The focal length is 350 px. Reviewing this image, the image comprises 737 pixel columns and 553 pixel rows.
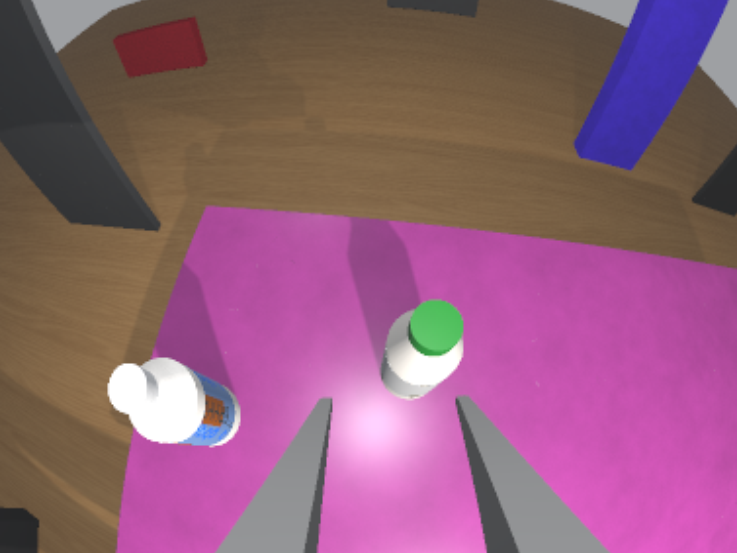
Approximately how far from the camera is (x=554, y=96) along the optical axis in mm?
1672

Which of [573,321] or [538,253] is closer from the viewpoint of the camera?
[573,321]

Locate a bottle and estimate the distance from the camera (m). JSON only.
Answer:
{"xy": [429, 339], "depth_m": 0.183}

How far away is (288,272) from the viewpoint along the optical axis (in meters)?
0.34

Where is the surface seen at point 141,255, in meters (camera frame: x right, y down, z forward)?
(-0.866, -0.071, 1.128)

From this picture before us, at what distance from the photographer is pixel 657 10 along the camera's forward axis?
0.68 metres

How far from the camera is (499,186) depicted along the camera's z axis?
4.267 ft

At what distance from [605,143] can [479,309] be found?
5.119 ft

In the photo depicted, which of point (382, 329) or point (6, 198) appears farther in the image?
point (6, 198)

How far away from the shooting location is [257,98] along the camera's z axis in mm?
1572

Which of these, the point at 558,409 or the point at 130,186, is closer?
the point at 558,409

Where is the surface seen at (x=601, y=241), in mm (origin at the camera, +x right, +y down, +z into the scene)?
(948, -129, 1190)

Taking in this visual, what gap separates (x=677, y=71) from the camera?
0.85 m

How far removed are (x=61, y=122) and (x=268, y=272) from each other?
0.98 m

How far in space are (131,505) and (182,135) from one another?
1.68 meters

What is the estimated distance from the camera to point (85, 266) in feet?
3.60

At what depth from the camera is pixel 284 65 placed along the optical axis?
1740mm

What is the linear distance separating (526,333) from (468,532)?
0.635 feet
